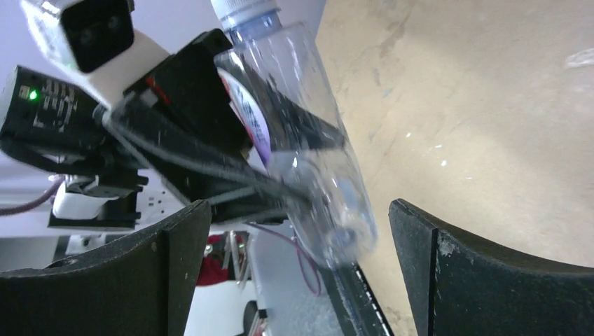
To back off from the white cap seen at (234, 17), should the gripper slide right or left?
right
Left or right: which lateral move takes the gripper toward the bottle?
left
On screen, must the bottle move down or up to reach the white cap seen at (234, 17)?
up
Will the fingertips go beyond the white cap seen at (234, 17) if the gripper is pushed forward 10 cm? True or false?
true
